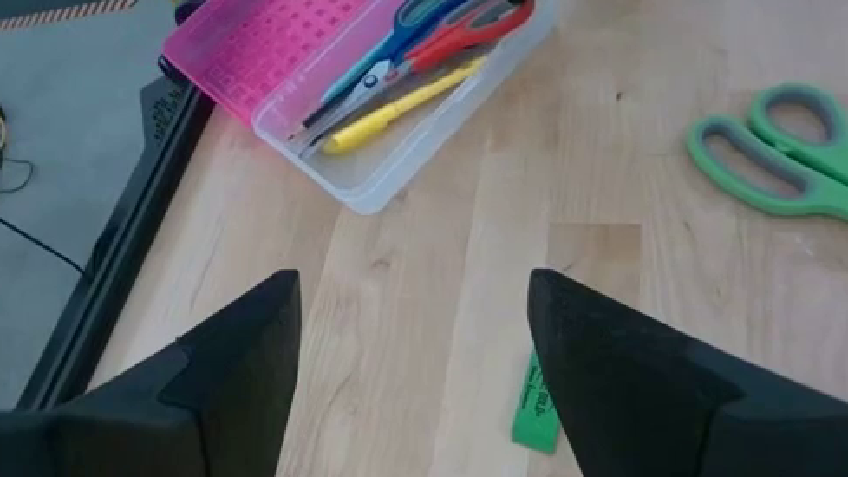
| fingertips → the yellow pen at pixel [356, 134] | 30 cm. |
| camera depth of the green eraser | 27 cm. |
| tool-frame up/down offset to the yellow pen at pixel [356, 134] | 4 cm down. |
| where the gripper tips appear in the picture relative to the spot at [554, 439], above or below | Above. |
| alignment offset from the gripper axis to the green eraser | 7 cm right, then 14 cm down. |
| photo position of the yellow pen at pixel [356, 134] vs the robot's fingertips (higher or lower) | Higher. |
